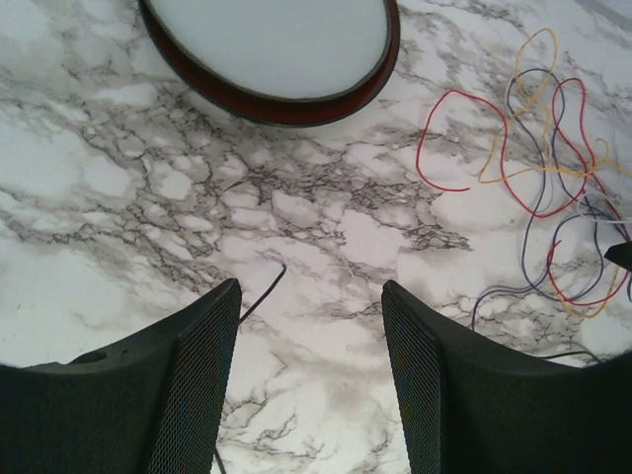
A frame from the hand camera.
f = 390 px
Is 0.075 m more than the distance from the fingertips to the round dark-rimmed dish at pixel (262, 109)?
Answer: no
